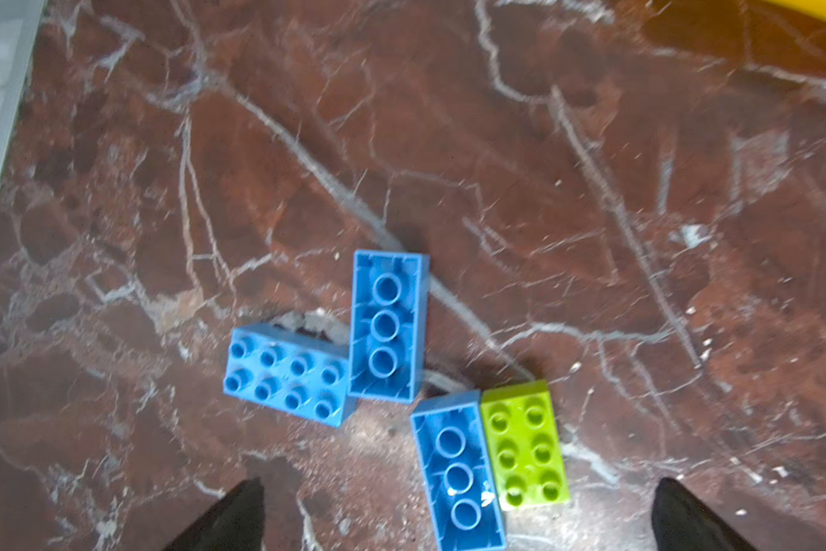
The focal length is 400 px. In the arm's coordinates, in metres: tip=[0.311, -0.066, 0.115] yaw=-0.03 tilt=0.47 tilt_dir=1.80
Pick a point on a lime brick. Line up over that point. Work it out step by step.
Lime brick: at (527, 465)
Spot straight below the gripper: (478, 388)
Gap right in the picture: about 0.023 m
Gap up in the picture: about -0.030 m
Picture right, in the arm's axes = (cos(yaw), sin(yaw)) = (cos(-0.03), sin(-0.03)) = (1.000, -0.030)
Picture up, in the arm's axes = (-sin(yaw), cos(yaw)) = (0.030, 1.000)
Move = gap right * picture right + gap up * picture up = 0.023 * (1.000, -0.030) + (-0.030) * (0.030, 1.000) = (0.022, -0.031) m
New position = tip + move = (0.311, -0.066) + (0.022, -0.031) = (0.333, -0.097) m
Distance to move = sqrt(0.022^2 + (-0.031)^2) = 0.038 m
Lined up to begin with (within 0.02 m)? 0.038 >= 0.02, so no
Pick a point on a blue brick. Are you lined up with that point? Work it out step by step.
Blue brick: at (444, 418)
Spot straight below the gripper: (478, 388)
Gap right in the picture: about -0.016 m
Gap up in the picture: about -0.013 m
Picture right, in the arm's axes = (cos(yaw), sin(yaw)) = (cos(-0.03), sin(-0.03)) = (1.000, -0.030)
Picture up, in the arm's axes = (-sin(yaw), cos(yaw)) = (0.030, 1.000)
Move = gap right * picture right + gap up * picture up = -0.016 * (1.000, -0.030) + (-0.013) * (0.030, 1.000) = (-0.016, -0.013) m
New position = tip + move = (0.311, -0.066) + (-0.016, -0.013) = (0.295, -0.079) m
Distance to move = sqrt((-0.016)^2 + (-0.013)^2) = 0.021 m
Lined up (within 0.02 m)? 0.021 >= 0.02, so no
